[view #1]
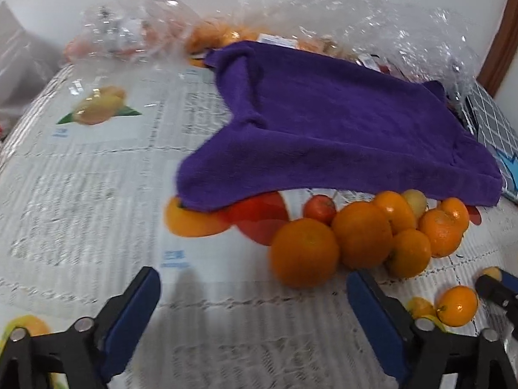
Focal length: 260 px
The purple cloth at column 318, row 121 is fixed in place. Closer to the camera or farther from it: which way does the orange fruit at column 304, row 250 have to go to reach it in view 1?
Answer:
Farther.
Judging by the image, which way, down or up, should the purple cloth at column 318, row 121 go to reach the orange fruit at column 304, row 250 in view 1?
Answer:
Down.
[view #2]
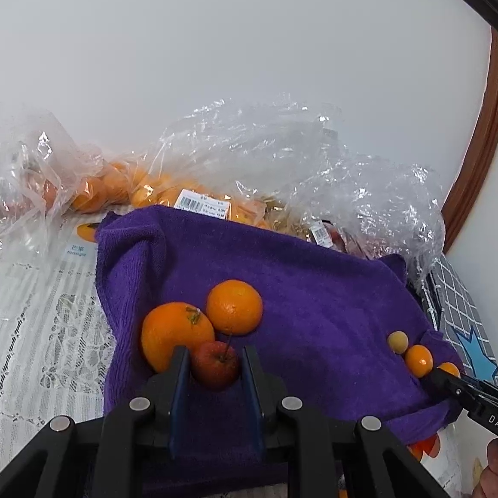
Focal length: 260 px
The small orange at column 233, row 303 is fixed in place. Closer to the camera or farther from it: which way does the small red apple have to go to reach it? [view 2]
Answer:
Farther.
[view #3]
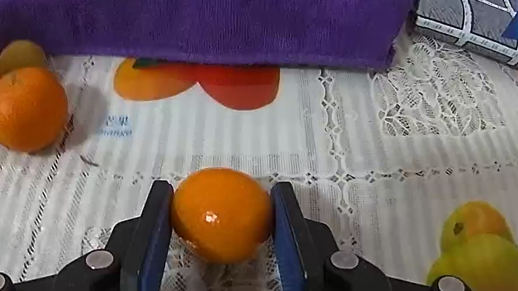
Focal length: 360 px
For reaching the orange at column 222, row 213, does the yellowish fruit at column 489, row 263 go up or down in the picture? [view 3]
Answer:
Up.
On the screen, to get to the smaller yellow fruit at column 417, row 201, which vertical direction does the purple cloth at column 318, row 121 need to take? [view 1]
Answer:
Down.
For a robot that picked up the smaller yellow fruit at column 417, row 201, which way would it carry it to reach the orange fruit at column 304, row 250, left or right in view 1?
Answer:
Left.
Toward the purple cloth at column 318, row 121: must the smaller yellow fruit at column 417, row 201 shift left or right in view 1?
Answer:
Left.
